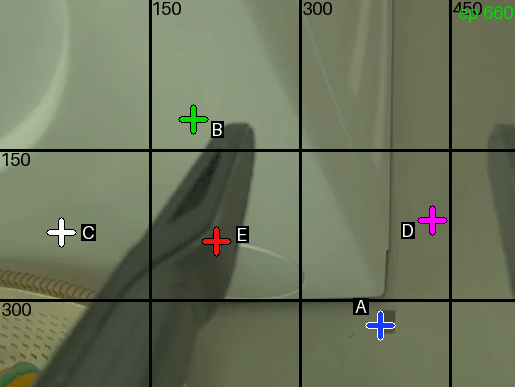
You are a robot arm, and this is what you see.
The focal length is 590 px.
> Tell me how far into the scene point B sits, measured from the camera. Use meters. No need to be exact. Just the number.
0.35
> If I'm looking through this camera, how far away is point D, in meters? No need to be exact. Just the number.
0.58
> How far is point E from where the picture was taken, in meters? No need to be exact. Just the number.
0.10
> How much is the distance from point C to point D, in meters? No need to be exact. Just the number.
0.33
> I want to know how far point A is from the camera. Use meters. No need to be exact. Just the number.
0.54
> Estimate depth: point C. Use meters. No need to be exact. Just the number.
0.49
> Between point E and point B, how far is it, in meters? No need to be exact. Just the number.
0.27
